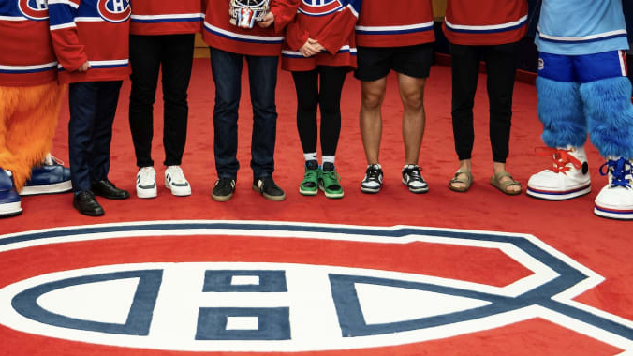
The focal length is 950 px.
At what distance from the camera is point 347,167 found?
483 centimetres

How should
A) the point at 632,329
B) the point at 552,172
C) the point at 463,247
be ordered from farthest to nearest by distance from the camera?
the point at 552,172 > the point at 463,247 > the point at 632,329

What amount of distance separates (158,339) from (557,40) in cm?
226

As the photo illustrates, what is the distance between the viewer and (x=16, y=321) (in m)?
2.80

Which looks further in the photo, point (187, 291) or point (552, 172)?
point (552, 172)

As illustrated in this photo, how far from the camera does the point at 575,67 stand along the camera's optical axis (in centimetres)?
409

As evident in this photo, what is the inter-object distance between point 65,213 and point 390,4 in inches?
64.4

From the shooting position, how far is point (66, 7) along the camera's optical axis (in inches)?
144

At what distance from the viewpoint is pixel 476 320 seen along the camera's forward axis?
2.91 meters

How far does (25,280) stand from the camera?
313 centimetres

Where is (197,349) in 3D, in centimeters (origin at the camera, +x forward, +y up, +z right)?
(266, -48, -33)

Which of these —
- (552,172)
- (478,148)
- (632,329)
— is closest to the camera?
(632,329)

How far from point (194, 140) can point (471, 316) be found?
279 cm

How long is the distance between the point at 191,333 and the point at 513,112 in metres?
4.22

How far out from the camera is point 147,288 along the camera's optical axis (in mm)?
3097

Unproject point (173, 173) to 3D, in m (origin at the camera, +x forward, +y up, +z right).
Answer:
(4.19, 0.02, -0.64)

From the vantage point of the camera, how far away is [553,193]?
4250 mm

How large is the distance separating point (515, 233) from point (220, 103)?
1328 mm

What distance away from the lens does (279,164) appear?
4886 millimetres

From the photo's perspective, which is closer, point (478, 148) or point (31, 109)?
point (31, 109)

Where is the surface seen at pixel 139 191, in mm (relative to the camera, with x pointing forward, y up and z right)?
(4135, -60, -781)

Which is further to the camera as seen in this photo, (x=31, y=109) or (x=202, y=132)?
(x=202, y=132)

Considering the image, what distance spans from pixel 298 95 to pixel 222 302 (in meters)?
1.33
